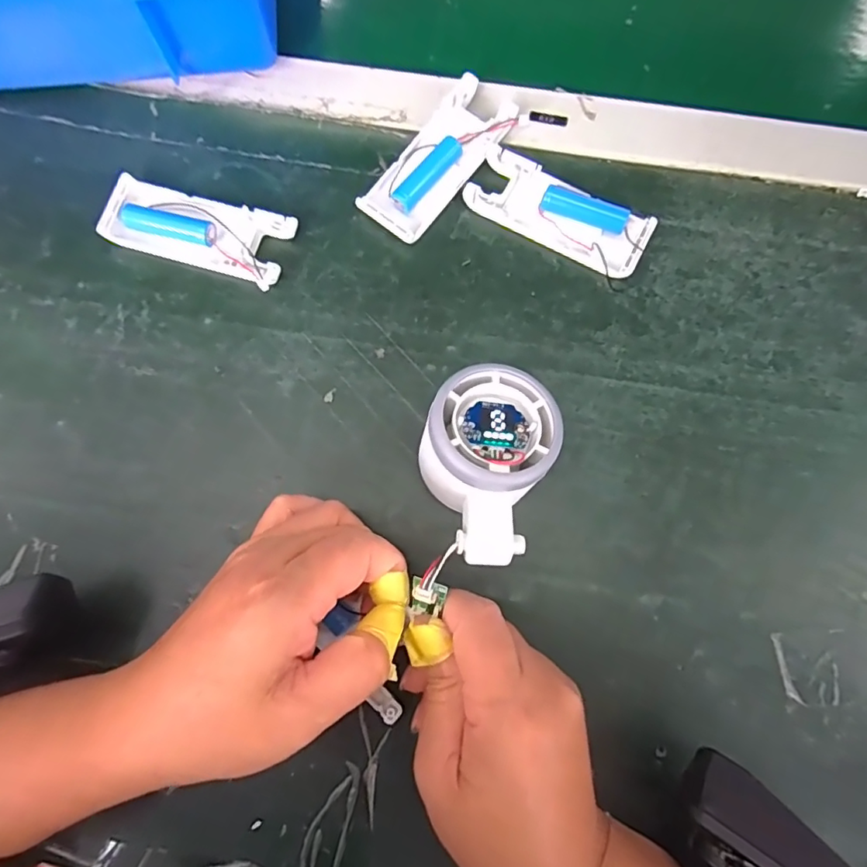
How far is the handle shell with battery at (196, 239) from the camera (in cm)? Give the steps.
Edges: (101, 214), (280, 271)
Real size ≈ 10.7 cm
Apparent size = √((280 - 101)² + (271 - 214)²) = 188 px
Focal length ≈ 530 px
Distance from the camera = focal length × real size / apparent size = 530 × 10.7 / 188 = 30.2 cm
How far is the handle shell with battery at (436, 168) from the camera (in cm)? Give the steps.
Edges: (510, 101), (397, 237)
Real size ≈ 10.4 cm
Apparent size = √((510 - 397)² + (237 - 101)²) = 177 px
Distance from the camera = focal length × real size / apparent size = 530 × 10.4 / 177 = 31.1 cm
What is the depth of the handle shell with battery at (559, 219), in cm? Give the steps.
Edges: (468, 182), (638, 262)
Real size ≈ 10.9 cm
Apparent size = √((638 - 468)² + (262 - 182)²) = 188 px
Distance from the camera = focal length × real size / apparent size = 530 × 10.9 / 188 = 30.7 cm
